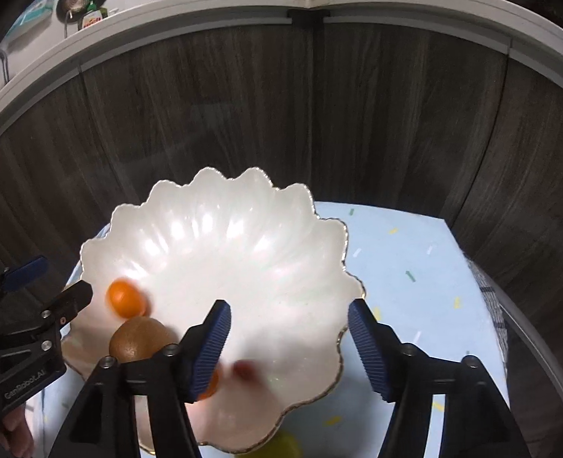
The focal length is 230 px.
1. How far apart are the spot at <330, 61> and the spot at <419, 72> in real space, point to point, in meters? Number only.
0.196
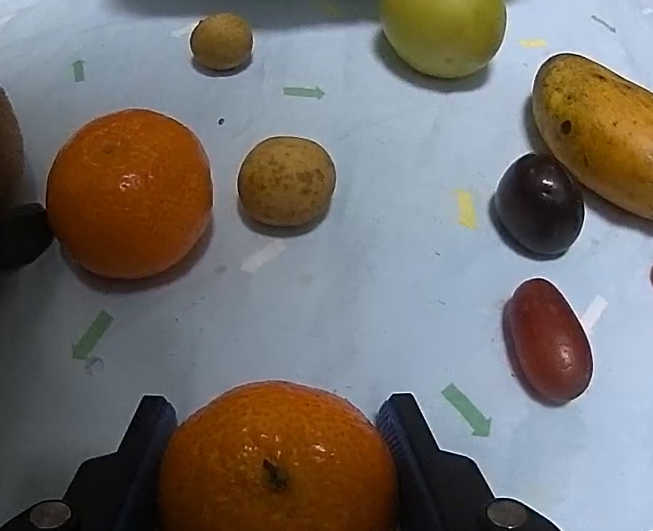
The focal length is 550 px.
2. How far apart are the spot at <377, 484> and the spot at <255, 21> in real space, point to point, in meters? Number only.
0.190
